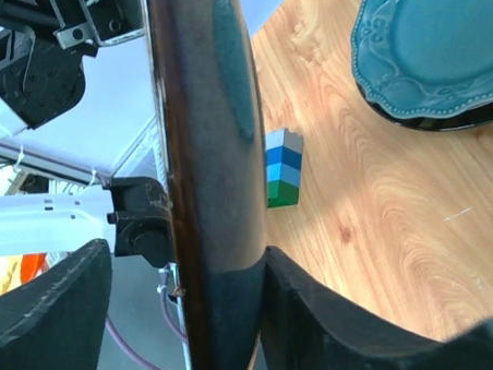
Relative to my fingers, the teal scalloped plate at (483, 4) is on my right.
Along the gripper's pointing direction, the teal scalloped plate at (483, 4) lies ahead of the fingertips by 264 millimetres.
